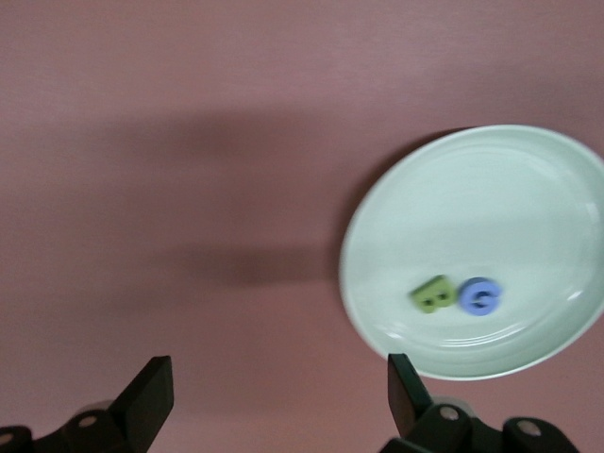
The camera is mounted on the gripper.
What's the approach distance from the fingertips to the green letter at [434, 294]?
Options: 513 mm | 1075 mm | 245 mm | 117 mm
117 mm
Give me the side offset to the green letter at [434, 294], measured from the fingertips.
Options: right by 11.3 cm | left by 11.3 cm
right by 11.3 cm
